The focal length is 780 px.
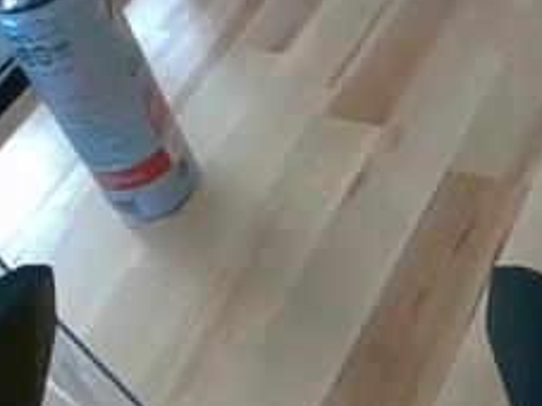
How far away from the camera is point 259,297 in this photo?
15.57 inches

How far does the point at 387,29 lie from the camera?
501 mm

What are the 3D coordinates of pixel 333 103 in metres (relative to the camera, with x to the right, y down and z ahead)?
(0.036, -0.060, 0.470)

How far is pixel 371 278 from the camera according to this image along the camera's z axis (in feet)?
1.266

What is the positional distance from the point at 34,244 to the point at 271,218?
14.8cm

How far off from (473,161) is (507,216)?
4.0 centimetres

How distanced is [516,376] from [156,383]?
29.7cm

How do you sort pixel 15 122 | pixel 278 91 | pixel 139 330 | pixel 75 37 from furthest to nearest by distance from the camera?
pixel 15 122 → pixel 278 91 → pixel 139 330 → pixel 75 37

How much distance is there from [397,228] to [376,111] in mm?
87

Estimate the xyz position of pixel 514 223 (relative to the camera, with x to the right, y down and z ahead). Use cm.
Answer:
(11.7, 0.9, 38.4)

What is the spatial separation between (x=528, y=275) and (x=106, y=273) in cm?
35.3

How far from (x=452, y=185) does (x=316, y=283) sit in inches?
3.47

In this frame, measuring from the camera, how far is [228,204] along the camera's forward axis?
442 mm

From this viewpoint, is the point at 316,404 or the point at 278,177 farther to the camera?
the point at 278,177

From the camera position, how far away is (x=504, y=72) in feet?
1.471

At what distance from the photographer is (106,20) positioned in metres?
0.357

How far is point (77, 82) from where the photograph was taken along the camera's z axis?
1.201 feet

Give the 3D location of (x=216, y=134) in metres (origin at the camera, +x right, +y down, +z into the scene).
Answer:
(-0.035, -0.043, 0.481)

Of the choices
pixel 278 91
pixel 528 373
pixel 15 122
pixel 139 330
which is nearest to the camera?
pixel 528 373

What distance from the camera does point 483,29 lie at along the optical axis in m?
0.477

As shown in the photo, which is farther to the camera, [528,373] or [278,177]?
[278,177]

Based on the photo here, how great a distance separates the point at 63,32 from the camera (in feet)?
1.133

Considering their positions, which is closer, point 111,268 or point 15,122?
point 111,268
